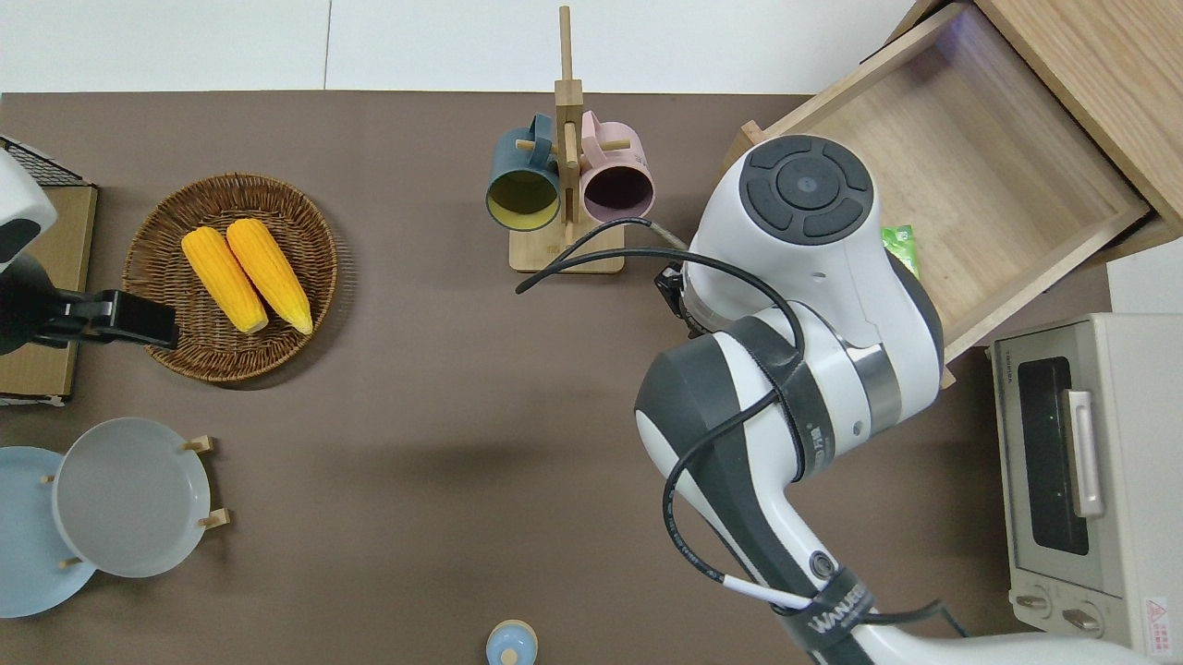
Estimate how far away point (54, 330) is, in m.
0.440
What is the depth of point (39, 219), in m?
0.357
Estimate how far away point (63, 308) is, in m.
0.425
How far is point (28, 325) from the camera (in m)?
0.403
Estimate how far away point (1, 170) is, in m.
0.352
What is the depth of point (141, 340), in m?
0.480
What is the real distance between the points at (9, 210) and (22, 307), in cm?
7.8
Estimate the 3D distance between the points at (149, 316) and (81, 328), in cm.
4.2
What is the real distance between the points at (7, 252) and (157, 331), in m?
0.120
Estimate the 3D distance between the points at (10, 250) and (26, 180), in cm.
4.0
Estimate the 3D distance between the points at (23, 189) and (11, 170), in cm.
1.5
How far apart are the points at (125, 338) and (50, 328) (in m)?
0.044
